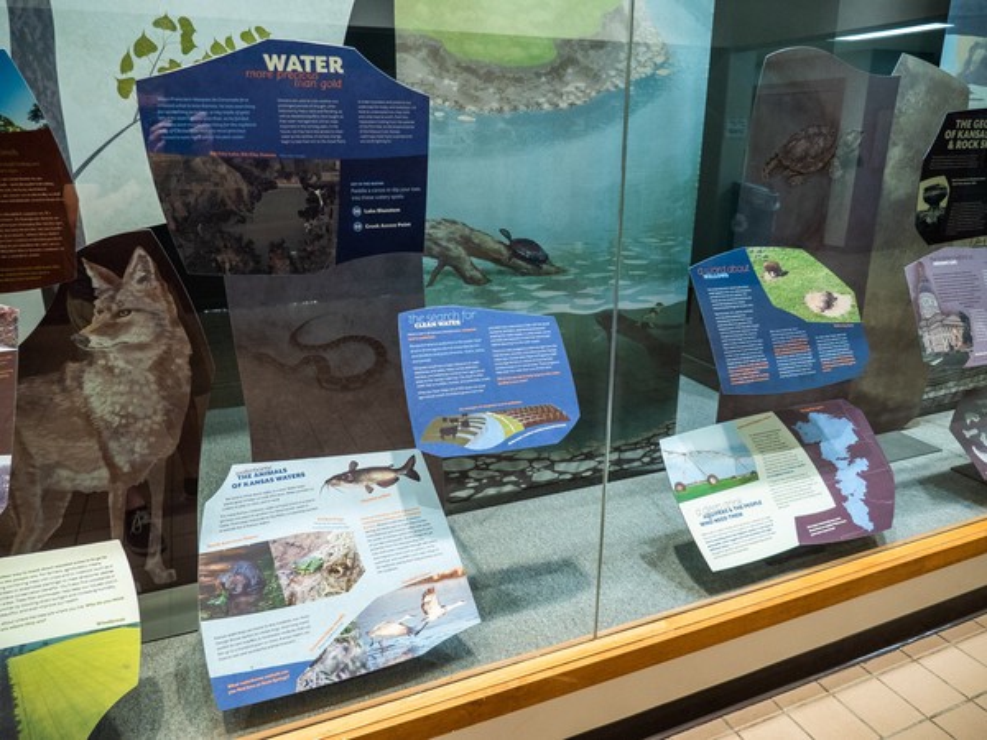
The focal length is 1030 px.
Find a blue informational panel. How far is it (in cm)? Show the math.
Location: (285, 158)
Edges: (147, 145), (426, 171)
Apparent size = sqrt((426 - 147)**2 + (171 - 145)**2) = 280 px
Actual size ~ 54.3 cm
Distance from the camera = focal length * actual size / apparent size = 1030 * 54.3 / 280 = 199.7 cm
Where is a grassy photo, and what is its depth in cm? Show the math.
Location: (803, 285)
Edges: (747, 250), (859, 319)
Apparent size = sqrt((859 - 747)**2 + (319 - 250)**2) = 132 px
Actual size ~ 32.2 cm
Distance from the camera = focal length * actual size / apparent size = 1030 * 32.2 / 132 = 251.3 cm
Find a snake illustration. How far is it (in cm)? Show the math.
Location: (324, 364)
Edges: (252, 352), (385, 365)
Apparent size = sqrt((385 - 252)**2 + (365 - 352)**2) = 134 px
Actual size ~ 28.3 cm
Distance from the camera = focal length * actual size / apparent size = 1030 * 28.3 / 134 = 217.5 cm
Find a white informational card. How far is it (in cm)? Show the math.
Location: (324, 574)
Edges: (203, 627), (446, 522)
Apparent size = sqrt((446 - 203)**2 + (627 - 522)**2) = 265 px
Actual size ~ 53.4 cm
Distance from the camera = focal length * actual size / apparent size = 1030 * 53.4 / 265 = 207.6 cm
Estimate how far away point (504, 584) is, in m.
2.396
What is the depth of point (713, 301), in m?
2.421
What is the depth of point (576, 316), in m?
2.461
